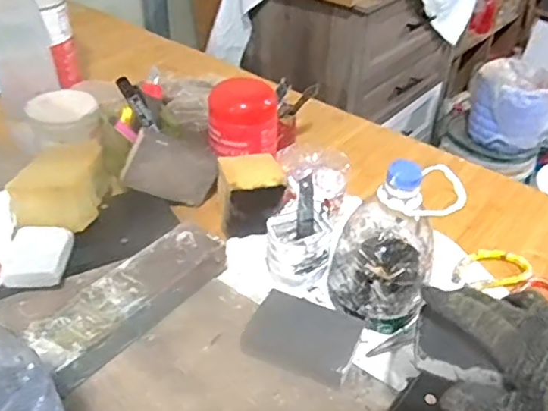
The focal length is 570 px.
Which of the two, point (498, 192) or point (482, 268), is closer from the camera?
point (482, 268)

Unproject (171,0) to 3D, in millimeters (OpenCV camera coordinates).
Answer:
(-274, -550, 1557)

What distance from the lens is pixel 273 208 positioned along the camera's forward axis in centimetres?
65.3

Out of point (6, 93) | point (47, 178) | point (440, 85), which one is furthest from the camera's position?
point (440, 85)

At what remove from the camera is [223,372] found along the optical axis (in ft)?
1.703

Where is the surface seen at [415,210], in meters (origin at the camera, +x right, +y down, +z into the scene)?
(0.130, 0.005, 0.520)

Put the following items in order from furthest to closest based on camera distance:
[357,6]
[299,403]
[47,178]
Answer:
[357,6] → [47,178] → [299,403]

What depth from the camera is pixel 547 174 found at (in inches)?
68.45

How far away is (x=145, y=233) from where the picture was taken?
2.207 ft

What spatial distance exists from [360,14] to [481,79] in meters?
0.660

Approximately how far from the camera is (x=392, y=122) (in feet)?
5.913

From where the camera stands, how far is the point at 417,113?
1.926m

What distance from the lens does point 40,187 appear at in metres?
0.620

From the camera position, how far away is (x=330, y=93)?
5.216 ft

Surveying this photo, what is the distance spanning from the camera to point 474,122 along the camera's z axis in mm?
1830

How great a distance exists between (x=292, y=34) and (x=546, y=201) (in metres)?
0.939

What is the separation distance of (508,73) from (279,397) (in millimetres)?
1597

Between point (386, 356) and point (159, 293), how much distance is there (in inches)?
8.82

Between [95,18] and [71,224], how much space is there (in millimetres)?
774

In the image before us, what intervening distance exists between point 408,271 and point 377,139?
0.390 metres

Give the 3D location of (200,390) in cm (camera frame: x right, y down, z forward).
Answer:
(-6.4, 16.1, 50.4)

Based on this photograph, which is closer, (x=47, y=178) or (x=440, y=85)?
(x=47, y=178)

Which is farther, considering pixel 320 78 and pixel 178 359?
pixel 320 78
